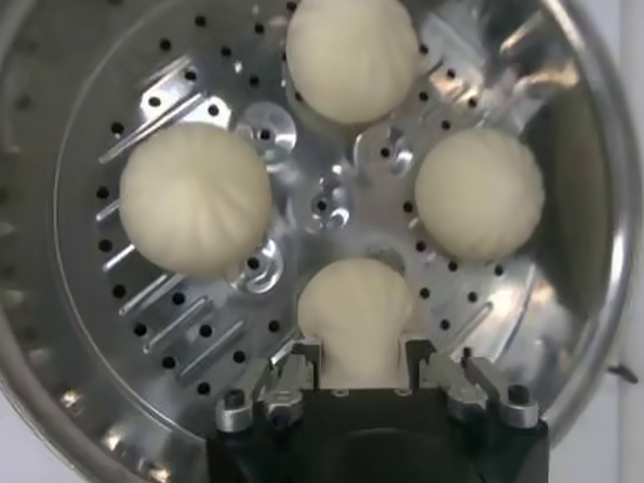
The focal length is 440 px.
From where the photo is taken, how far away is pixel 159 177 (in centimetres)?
19.8

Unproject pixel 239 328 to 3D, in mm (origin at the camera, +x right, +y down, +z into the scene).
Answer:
(-44, 47, 236)

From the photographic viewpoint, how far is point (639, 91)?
0.439 metres

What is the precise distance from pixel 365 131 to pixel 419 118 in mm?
34

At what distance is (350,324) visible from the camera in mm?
223

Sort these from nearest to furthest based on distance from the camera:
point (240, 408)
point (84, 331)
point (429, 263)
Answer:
point (240, 408) → point (84, 331) → point (429, 263)

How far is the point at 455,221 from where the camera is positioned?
220 mm

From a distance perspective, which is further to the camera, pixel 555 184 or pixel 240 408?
pixel 555 184

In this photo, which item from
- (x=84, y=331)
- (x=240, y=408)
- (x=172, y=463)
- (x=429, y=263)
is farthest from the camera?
(x=429, y=263)

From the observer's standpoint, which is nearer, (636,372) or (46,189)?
(46,189)

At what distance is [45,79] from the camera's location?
0.664 ft

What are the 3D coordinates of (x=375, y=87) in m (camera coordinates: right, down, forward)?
(0.028, -0.079, 0.223)

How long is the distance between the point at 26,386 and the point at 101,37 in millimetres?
168

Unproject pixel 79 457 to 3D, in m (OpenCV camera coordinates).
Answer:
(-0.086, 0.076, 0.156)

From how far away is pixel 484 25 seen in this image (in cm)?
24.1

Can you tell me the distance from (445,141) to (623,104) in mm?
84

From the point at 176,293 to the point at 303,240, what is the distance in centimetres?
7.3

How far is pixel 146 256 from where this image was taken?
0.702 ft

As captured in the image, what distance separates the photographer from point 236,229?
0.207 meters

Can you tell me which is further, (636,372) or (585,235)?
(636,372)

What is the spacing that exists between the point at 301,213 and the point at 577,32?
0.168m

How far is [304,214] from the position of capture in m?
0.244

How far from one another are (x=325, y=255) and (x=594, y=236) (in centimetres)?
13.6
